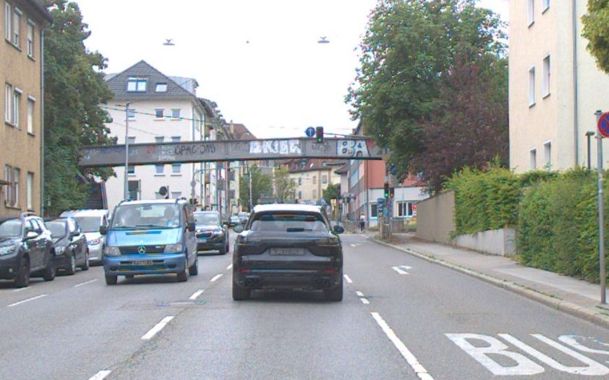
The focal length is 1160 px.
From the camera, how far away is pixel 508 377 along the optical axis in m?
11.0

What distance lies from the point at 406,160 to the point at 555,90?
59.7ft

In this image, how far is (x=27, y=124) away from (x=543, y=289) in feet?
92.2

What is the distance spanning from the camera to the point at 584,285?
72.8ft

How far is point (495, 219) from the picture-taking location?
38.6 m

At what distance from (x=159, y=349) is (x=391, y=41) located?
44.7m

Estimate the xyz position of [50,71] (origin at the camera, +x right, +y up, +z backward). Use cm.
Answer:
(-1121, 498, -5166)

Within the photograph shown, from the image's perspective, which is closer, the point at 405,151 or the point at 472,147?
the point at 472,147

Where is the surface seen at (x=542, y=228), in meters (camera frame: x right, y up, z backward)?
(5.91, -0.90, -28.68)

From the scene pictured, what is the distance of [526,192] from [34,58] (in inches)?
938

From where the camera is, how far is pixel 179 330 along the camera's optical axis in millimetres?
15466

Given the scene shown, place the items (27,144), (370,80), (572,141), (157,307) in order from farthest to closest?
(370,80) > (27,144) > (572,141) > (157,307)

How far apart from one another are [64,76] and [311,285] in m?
41.9

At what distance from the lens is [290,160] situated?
254ft

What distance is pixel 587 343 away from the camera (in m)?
14.1

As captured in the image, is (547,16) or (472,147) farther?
(472,147)

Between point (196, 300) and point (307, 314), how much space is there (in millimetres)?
3264

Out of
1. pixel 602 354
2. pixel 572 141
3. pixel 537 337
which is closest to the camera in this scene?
pixel 602 354

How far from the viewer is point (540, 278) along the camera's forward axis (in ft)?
82.3

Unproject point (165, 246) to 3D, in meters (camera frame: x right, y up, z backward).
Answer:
(-3.16, -1.23, -26.55)

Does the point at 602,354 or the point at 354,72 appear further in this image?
the point at 354,72

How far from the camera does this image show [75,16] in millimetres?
55822

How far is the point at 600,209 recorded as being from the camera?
880 inches
